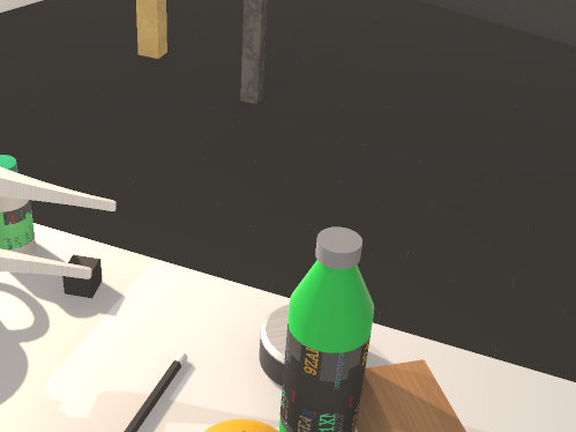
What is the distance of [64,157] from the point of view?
265.4cm

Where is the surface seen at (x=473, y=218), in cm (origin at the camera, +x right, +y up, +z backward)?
(54.5, -0.9, -250.5)

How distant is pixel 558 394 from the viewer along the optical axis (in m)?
0.71

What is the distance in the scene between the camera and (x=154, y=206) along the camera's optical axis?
8.051ft

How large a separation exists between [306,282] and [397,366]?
0.12m

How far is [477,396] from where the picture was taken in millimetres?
700

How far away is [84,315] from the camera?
0.75 meters

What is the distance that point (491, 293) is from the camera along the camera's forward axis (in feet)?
7.25

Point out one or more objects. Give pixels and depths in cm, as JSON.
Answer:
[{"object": "bottle", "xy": [327, 349], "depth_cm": 57.1}, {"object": "pencil", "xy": [151, 401], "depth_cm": 65.7}, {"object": "block", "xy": [83, 284], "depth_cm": 76.2}]

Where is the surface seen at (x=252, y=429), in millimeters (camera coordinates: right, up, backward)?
(-24, -141, -554)

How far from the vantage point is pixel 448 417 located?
0.60 m

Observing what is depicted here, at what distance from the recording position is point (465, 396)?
2.293 feet
